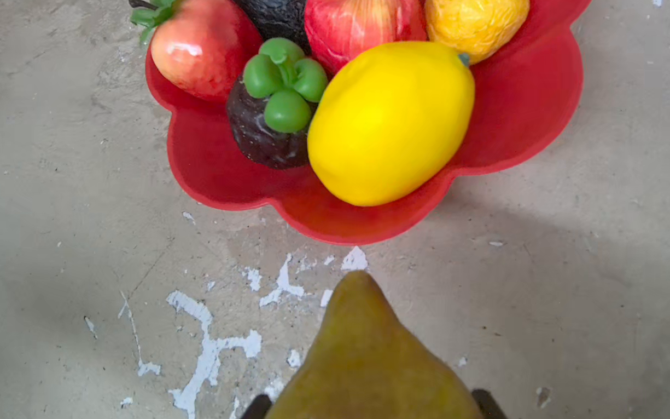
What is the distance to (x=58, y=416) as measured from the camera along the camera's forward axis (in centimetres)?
24.0

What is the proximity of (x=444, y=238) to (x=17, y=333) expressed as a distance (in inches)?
11.43

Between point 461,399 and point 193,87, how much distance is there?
0.21 m

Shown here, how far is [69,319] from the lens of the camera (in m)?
0.26

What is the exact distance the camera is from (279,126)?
0.617ft

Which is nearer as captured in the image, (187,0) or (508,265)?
(508,265)

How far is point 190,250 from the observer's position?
24.9cm

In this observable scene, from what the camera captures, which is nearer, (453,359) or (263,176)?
(453,359)

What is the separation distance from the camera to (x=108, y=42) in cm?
33.9

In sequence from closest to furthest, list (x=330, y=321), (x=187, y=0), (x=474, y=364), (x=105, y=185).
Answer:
(x=330, y=321)
(x=474, y=364)
(x=187, y=0)
(x=105, y=185)

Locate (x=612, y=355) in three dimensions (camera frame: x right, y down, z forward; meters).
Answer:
(0.130, 0.064, 0.162)

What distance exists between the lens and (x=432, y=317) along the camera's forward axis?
0.628ft

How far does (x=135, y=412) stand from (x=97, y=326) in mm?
60

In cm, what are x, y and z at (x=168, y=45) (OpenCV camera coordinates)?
(-9.0, -8.4, 21.0)

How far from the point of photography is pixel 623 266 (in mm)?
171

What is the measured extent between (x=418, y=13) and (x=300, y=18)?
77 millimetres

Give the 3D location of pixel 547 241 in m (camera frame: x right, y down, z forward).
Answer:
(0.112, 0.015, 0.185)

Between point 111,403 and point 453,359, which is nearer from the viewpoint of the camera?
point 453,359

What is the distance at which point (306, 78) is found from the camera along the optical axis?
0.19m

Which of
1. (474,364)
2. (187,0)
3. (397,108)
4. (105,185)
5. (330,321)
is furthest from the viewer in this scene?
(105,185)

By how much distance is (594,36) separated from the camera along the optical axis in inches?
8.29

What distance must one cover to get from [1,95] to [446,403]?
1.476 feet

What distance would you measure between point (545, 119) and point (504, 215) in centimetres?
5.6
